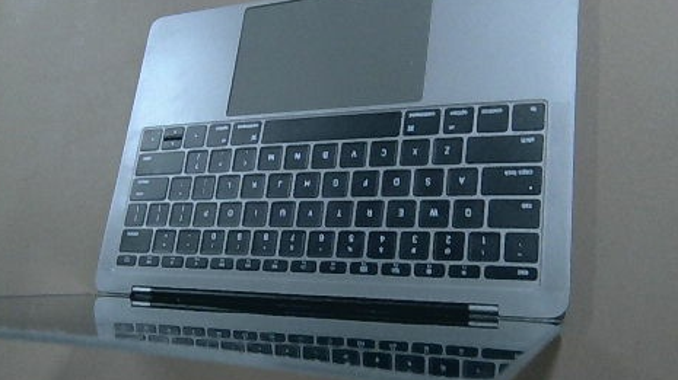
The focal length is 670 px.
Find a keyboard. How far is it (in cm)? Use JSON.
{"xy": [419, 191], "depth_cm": 38.3}
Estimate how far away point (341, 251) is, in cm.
39.2
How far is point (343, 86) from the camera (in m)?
0.425
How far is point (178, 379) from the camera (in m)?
0.424
